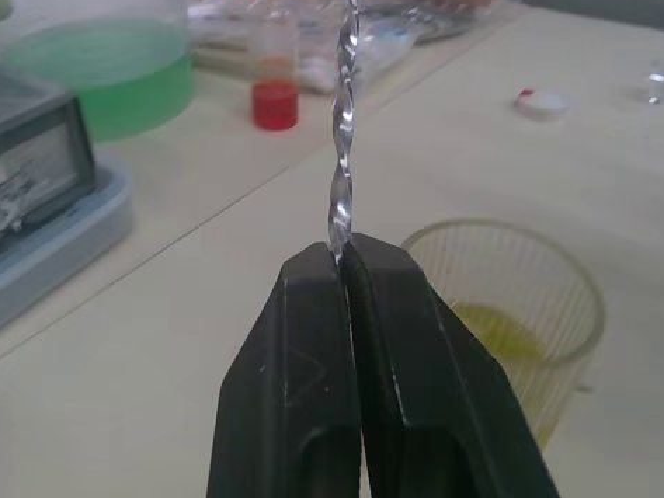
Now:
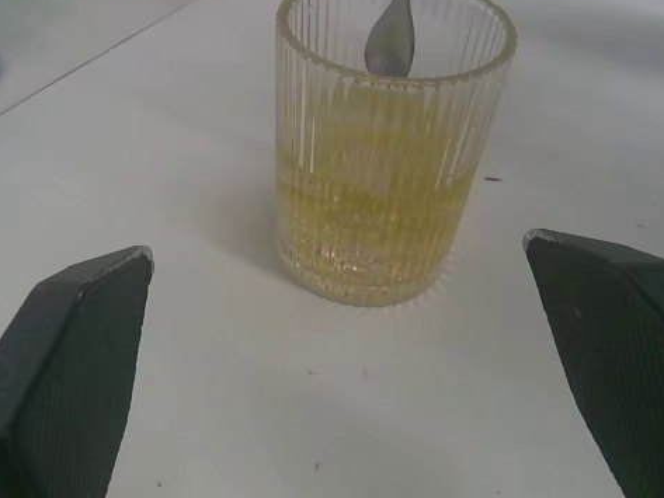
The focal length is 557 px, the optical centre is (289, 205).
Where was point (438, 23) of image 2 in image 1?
[541, 279]
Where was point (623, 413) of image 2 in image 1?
on the gripper
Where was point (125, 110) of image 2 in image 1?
[238, 278]
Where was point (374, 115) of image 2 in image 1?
hidden
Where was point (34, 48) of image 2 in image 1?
[160, 203]
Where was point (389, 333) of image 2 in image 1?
out of view
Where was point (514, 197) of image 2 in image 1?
[607, 417]
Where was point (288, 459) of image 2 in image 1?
out of view
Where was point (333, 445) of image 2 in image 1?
out of view
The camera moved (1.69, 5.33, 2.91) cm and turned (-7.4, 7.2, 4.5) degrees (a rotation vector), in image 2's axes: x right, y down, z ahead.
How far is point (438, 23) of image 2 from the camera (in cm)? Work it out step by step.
Same point in image 1: (541, 279)
Lens distortion: small
Corrected for the turn = (541, 279) rotated by (7.4, -7.2, -4.5) degrees = (461, 189)
Disparity in y = 189 - 23 = 166 px
Pixels from centre = 189 - 205 = -16 px
Depth = (focal length × move down - pixels from centre × move ahead) / disparity = (557 × 5.33 - (-16) × 2.91) / 166 = (2968.81 - (-46.56)) / 166 = 3015.37 / 166 = 18.2 cm
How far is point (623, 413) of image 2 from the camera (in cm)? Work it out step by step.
Same point in image 1: it moves with the camera, so can't triangulate
Depth ≈ 7.3 cm
